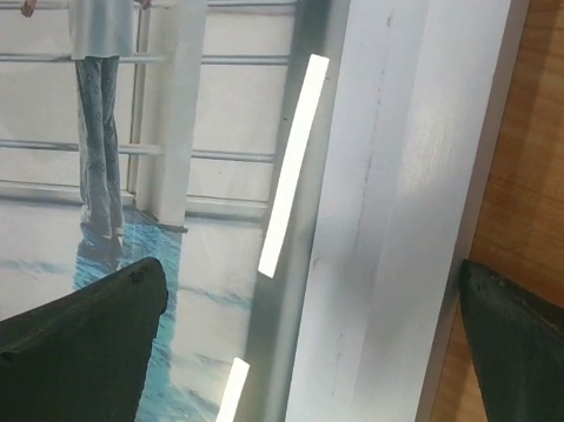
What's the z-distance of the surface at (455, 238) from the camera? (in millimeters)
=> 141
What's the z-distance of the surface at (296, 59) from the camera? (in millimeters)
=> 172
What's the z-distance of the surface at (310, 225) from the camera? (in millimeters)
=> 179
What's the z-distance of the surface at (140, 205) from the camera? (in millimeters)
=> 229
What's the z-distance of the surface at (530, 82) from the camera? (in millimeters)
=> 129
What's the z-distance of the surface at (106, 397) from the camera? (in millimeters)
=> 113
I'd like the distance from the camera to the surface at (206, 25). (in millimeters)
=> 192
